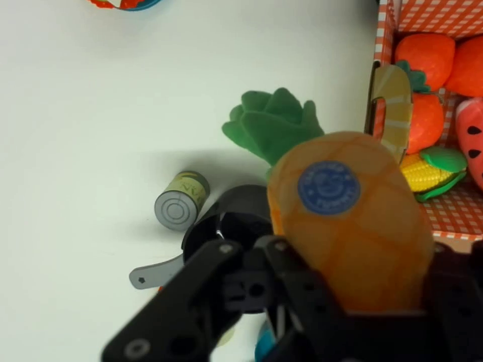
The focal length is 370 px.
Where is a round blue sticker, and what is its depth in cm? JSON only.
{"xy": [328, 181], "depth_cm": 12.9}
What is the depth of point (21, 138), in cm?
41.3
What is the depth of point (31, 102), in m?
0.40
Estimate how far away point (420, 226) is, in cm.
12.2
